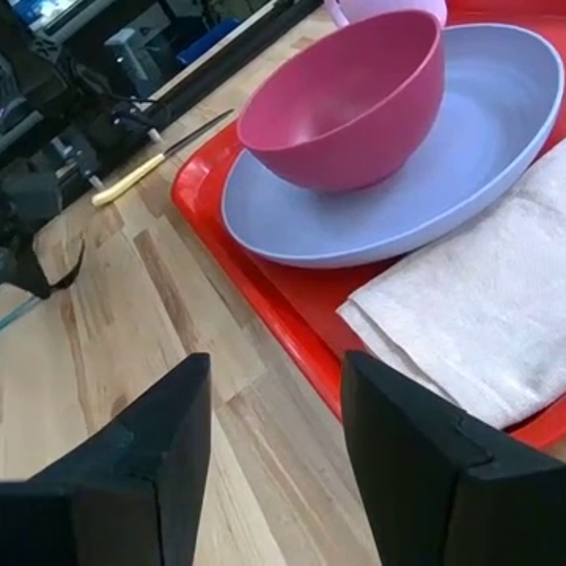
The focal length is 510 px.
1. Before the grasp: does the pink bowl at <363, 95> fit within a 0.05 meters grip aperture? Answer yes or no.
no
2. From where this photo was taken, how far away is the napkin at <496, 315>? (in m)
~0.26 meters
